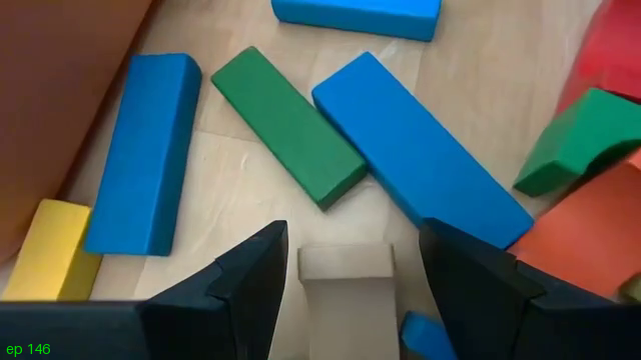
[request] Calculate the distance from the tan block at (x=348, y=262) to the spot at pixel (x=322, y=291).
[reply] The distance of the tan block at (x=348, y=262) from the spot at pixel (x=322, y=291) is about 13 millimeters.
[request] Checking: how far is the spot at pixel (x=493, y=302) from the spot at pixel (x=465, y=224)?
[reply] A string stretched from the spot at pixel (x=493, y=302) to the spot at pixel (x=465, y=224) would measure 44 millimeters.
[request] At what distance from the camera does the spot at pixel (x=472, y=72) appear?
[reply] The depth of the spot at pixel (x=472, y=72) is 139 millimeters.
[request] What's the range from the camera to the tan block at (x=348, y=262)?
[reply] Looking through the camera, the tan block at (x=348, y=262) is about 105 millimeters away.
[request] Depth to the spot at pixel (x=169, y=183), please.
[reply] Relative to the camera, the spot at pixel (x=169, y=183) sits at a depth of 135 millimeters.
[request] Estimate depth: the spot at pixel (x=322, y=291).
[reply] The depth of the spot at pixel (x=322, y=291) is 107 millimeters.
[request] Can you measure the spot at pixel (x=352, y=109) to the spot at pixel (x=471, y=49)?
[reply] From the spot at pixel (x=352, y=109) to the spot at pixel (x=471, y=49) it is 64 millimeters.
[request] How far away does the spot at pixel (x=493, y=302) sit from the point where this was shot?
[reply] The camera's distance to the spot at pixel (x=493, y=302) comes out to 67 millimeters.
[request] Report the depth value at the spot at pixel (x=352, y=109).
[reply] The z-distance from the camera to the spot at pixel (x=352, y=109) is 127 millimeters.
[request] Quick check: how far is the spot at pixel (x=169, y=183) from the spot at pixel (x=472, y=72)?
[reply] Straight-line distance, the spot at pixel (x=169, y=183) to the spot at pixel (x=472, y=72): 137 millimeters.
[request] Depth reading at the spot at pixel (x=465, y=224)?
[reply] The spot at pixel (x=465, y=224) appears at a camera distance of 108 millimeters.
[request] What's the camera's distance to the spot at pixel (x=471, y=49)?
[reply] Seen from the camera, the spot at pixel (x=471, y=49) lies at a depth of 143 millimeters.
